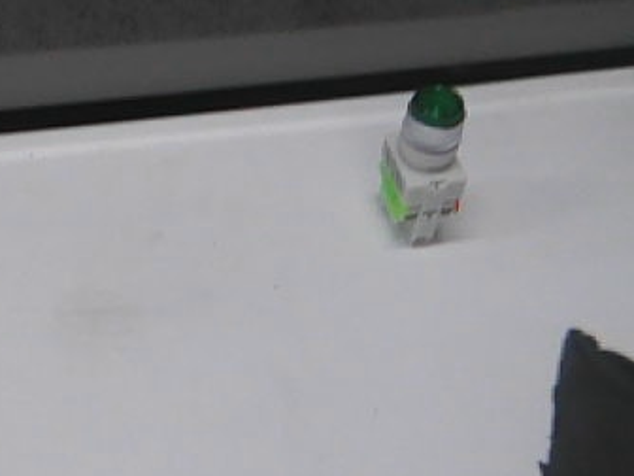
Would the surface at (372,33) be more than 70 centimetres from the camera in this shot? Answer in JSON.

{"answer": false}

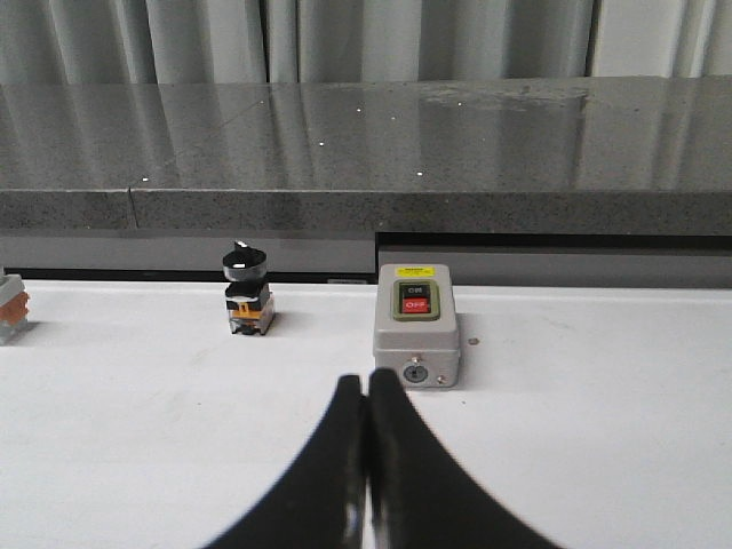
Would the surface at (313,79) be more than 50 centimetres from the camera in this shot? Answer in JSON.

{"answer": true}

